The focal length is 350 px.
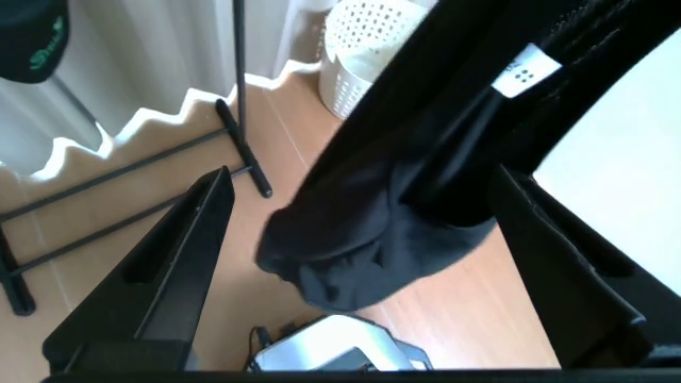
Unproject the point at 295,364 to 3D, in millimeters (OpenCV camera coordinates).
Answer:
(-102, 424, 842)

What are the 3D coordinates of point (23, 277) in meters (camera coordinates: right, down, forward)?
(-0.878, 0.246, 0.970)

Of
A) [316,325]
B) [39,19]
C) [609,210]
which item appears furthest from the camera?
[609,210]

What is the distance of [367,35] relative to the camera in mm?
1349

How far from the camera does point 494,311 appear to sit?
1.273 metres

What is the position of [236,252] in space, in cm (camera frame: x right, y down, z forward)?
(-32.6, 20.4, 113.0)

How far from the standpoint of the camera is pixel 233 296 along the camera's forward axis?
1.088 meters

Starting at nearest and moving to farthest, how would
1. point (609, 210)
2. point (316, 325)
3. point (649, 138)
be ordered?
point (316, 325), point (649, 138), point (609, 210)

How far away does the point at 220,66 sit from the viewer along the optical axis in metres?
1.061

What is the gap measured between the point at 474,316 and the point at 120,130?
135.5cm

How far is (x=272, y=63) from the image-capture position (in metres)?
1.217

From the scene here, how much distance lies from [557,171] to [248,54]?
1.227m

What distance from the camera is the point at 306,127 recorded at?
1328 millimetres

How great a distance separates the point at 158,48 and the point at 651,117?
4.558 feet

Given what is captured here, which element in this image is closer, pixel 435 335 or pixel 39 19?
pixel 39 19

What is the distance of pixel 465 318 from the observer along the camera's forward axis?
4.052 ft

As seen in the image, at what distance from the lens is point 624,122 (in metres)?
1.079

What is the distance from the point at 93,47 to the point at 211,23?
27.7cm

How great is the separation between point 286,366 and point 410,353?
33.3 centimetres

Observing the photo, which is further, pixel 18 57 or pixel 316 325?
pixel 316 325

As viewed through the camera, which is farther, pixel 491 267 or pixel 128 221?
pixel 491 267

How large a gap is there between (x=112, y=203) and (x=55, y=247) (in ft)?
0.616

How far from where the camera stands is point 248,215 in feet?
3.855
